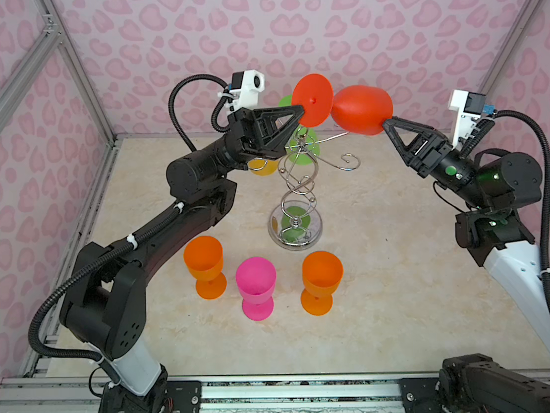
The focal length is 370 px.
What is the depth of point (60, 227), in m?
1.001
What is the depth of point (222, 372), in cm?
79.2
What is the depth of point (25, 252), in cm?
86.2
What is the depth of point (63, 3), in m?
0.922
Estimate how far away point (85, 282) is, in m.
0.463
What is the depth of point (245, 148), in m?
0.541
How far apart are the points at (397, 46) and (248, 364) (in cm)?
88.7
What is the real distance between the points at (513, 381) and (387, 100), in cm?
46.4
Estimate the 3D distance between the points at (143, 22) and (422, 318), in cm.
100.3
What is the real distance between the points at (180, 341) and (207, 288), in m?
0.127
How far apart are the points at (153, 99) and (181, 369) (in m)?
0.748
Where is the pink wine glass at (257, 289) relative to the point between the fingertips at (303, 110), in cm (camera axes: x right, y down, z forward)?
-7.3, 32.3, 19.0
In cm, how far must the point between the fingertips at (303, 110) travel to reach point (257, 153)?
9.8
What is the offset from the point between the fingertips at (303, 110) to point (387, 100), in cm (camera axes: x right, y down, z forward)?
14.8, -2.9, 8.0
